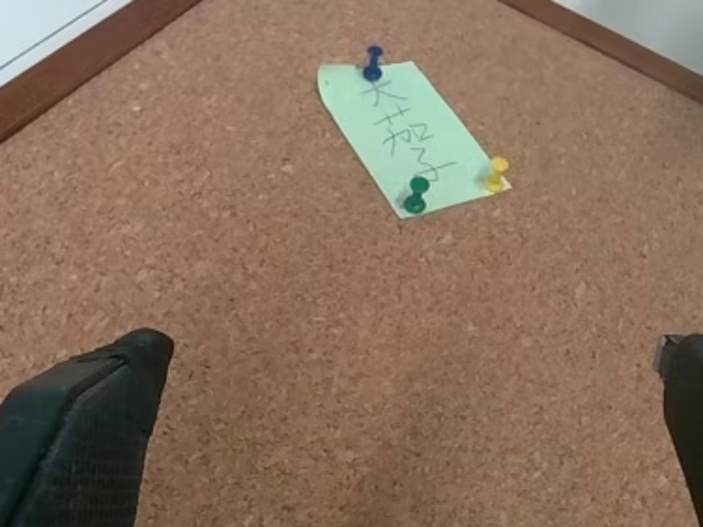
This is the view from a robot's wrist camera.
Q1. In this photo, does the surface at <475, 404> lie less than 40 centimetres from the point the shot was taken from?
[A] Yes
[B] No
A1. A

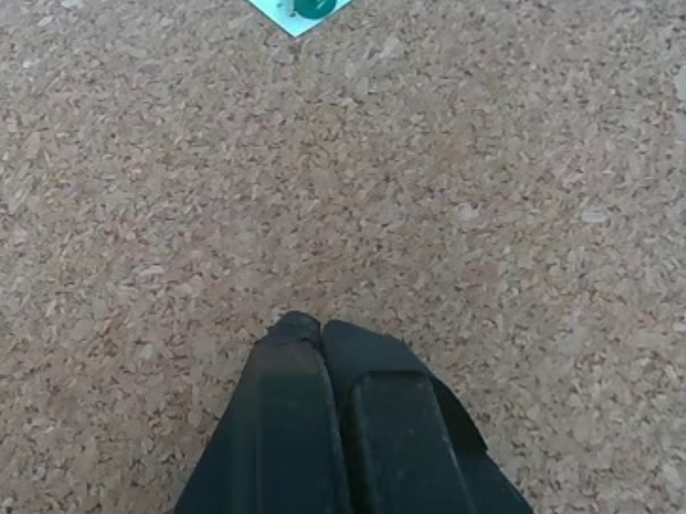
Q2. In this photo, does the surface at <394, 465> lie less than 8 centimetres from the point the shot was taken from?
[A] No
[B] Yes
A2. B

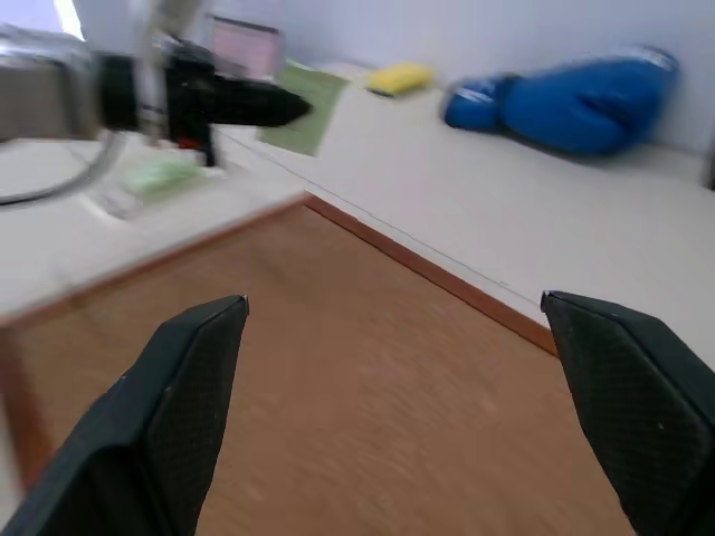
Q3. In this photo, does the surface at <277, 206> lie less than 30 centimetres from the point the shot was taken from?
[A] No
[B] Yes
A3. A

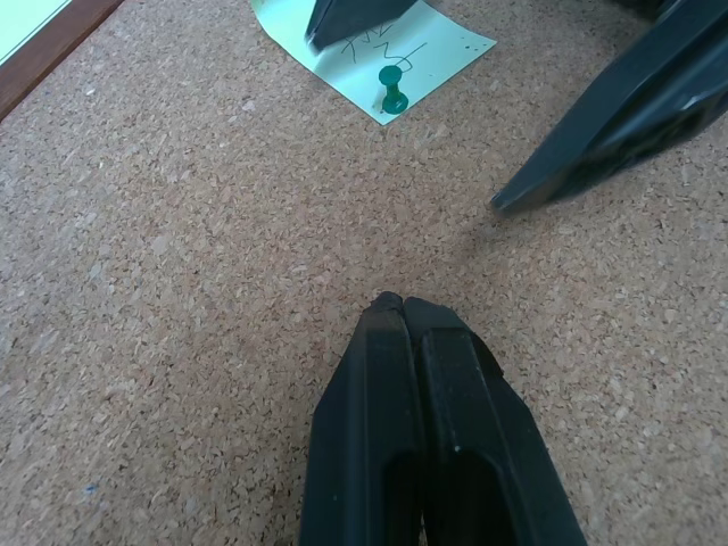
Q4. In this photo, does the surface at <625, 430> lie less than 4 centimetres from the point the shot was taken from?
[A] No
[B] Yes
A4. A

